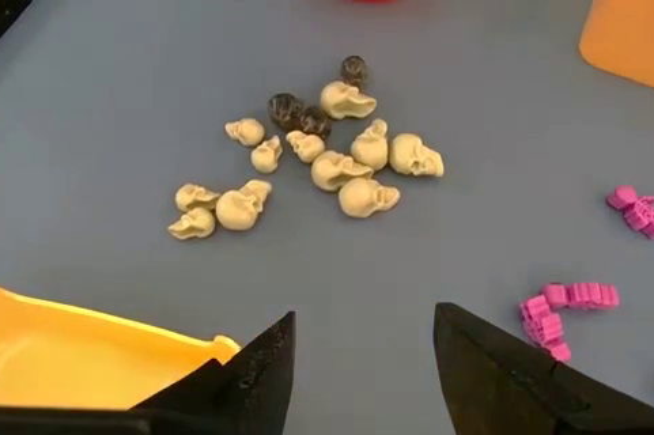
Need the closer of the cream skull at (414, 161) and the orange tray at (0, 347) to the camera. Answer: orange tray
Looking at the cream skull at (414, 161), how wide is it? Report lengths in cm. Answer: 2.9
